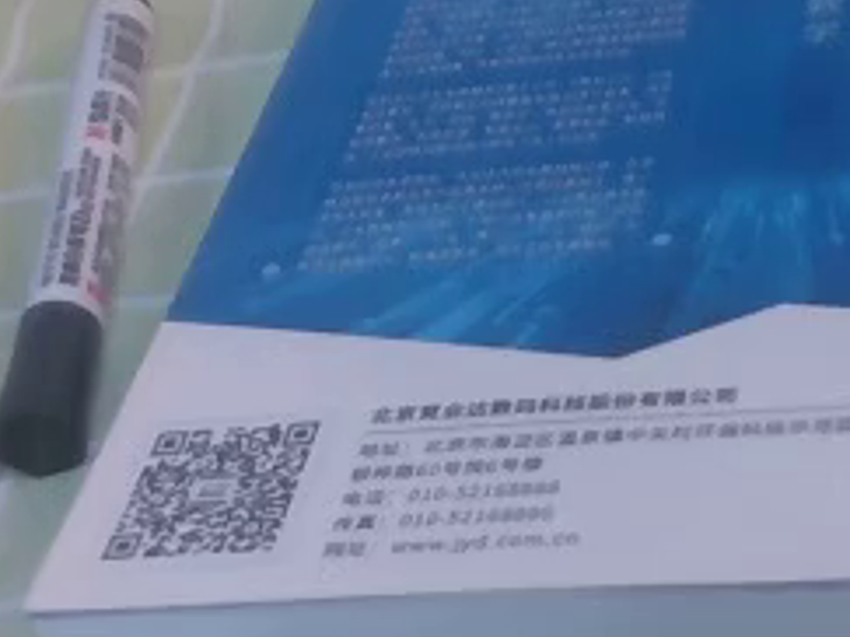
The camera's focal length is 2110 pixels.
I'm wondering whether the black cap is less wide than 4 cm. Return JSON.
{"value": true}
Report the depth value at the black cap. Give it in cm. Return JSON.
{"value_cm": 35.9}
